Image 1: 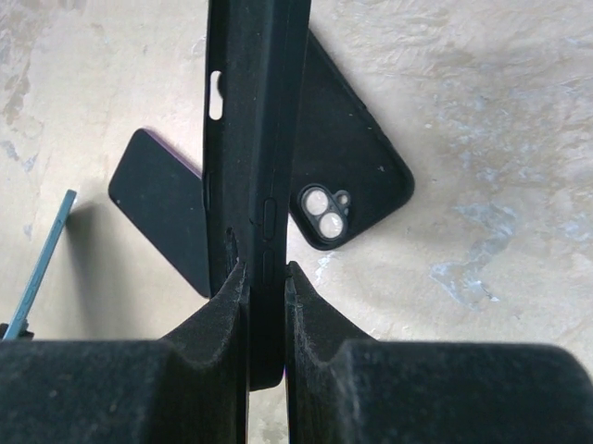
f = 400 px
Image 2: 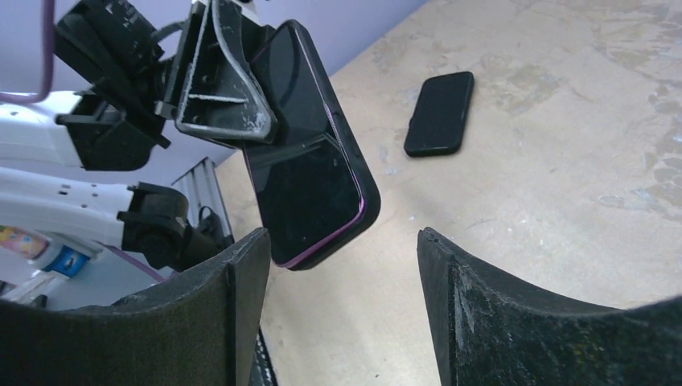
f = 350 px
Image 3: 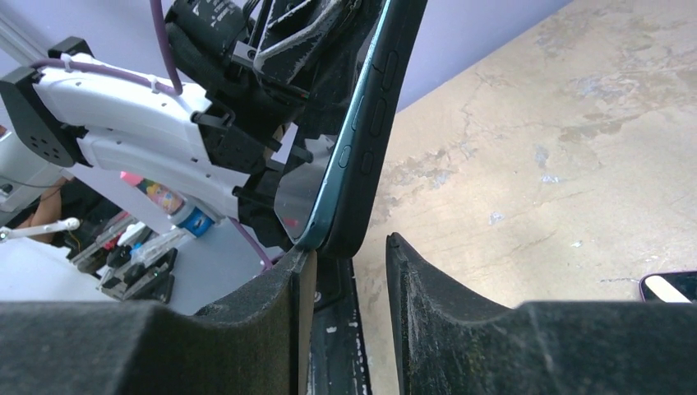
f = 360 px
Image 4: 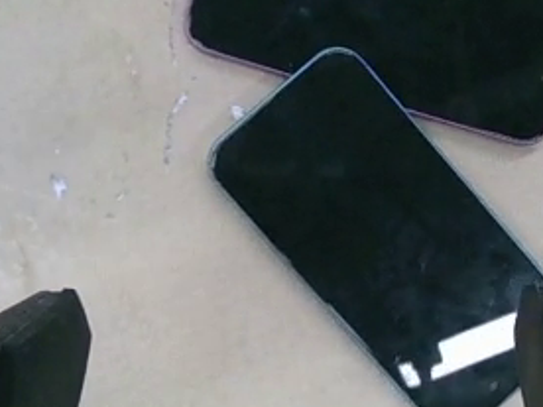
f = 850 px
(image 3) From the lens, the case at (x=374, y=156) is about 0.121 m away.
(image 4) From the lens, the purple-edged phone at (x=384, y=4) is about 0.318 m away.
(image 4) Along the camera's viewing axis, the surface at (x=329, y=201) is 0.319 m out.
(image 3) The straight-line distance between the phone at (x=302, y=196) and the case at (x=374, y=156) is 0.035 m.
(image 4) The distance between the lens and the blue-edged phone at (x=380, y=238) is 0.321 m.
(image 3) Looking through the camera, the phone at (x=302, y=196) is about 0.139 m away.
